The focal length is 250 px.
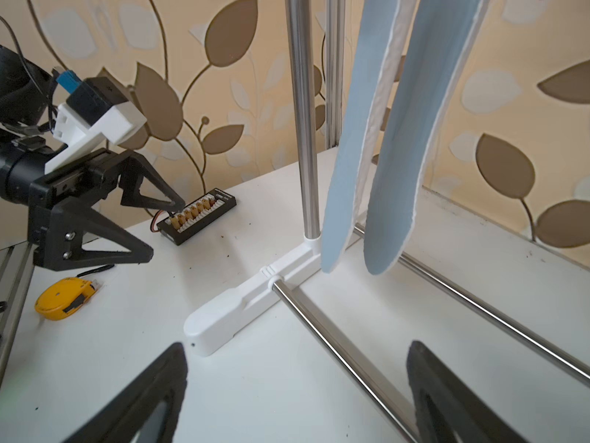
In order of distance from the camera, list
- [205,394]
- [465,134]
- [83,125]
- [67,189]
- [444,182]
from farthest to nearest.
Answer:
[444,182], [465,134], [205,394], [67,189], [83,125]

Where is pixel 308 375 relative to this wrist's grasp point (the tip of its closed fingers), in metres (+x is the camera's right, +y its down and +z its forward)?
(0.015, 0.110, 0.181)

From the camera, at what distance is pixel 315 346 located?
0.300m

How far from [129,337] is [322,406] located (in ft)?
0.848

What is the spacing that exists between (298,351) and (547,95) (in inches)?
18.03

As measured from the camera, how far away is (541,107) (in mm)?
346

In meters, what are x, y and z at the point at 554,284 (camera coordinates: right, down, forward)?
(0.348, 0.079, 0.336)

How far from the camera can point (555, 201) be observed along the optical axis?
0.368m

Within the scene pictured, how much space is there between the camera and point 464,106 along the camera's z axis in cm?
42.8

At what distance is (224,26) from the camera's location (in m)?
0.494

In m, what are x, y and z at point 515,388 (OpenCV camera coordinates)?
(0.223, 0.158, 0.254)

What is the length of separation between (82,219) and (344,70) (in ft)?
2.070

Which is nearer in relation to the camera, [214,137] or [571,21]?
[571,21]

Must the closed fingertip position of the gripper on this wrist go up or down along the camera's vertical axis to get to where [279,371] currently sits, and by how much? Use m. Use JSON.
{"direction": "down", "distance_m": 0.109}

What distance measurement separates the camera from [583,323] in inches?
11.67

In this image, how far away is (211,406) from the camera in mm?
263

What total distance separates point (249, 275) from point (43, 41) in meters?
0.474

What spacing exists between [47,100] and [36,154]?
5.1 cm

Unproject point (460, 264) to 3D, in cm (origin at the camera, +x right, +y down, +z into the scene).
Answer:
(24.7, 6.0, 37.3)

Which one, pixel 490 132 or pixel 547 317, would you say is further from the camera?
pixel 490 132

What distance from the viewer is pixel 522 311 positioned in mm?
312

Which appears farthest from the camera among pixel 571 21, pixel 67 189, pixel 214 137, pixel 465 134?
pixel 214 137

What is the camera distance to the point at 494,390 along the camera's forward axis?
254 mm

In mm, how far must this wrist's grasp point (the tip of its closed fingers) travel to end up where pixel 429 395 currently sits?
48

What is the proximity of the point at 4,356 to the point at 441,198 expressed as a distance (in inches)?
28.24

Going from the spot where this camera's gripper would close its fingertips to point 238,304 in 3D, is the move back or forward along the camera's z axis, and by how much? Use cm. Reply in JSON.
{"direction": "forward", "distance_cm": 21.1}

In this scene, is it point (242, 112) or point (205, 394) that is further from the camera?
point (242, 112)
